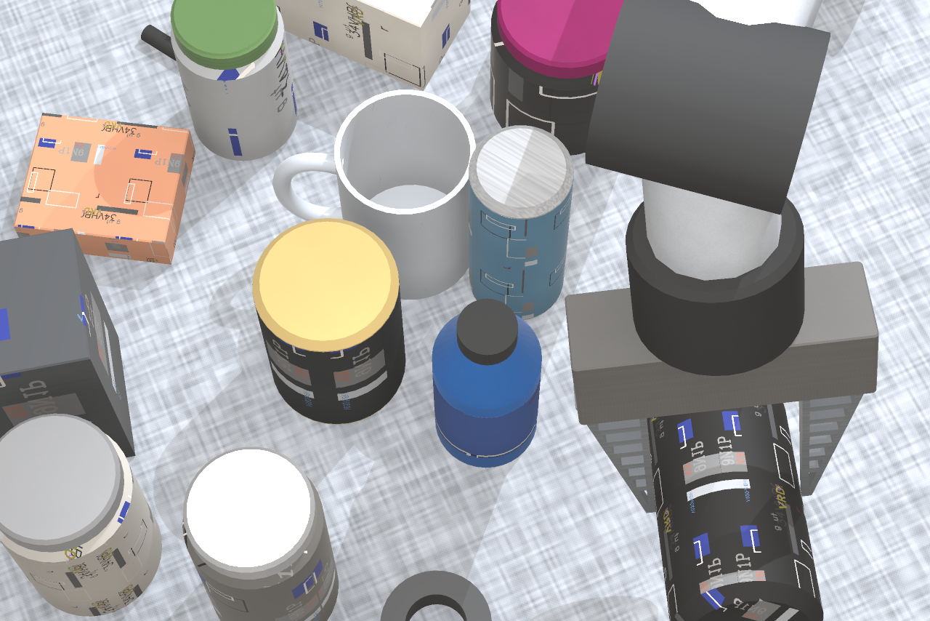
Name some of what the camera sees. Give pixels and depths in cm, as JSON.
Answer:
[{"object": "can", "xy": [331, 319], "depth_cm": 96.7}]

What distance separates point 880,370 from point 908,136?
15.0 centimetres

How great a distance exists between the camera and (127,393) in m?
1.069

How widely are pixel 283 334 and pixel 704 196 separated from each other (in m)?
0.317

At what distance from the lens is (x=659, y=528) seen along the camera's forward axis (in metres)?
0.885

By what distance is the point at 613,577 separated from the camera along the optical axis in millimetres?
1025

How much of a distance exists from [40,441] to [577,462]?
0.958 feet

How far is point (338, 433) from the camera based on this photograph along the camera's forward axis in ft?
3.475

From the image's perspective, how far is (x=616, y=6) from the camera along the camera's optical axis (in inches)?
41.45

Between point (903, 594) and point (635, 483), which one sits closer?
point (635, 483)

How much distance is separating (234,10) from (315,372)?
0.662ft

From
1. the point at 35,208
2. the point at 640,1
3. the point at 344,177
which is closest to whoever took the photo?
the point at 640,1

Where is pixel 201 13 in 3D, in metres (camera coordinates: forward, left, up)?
(1.034, 0.140, 0.158)

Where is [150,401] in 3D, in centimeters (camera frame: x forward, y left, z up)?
(106.8, 17.3, -5.0)

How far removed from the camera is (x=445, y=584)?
1.005 m

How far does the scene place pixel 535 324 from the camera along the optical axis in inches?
42.72

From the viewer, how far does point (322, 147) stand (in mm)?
1132

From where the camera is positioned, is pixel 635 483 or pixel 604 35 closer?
pixel 635 483
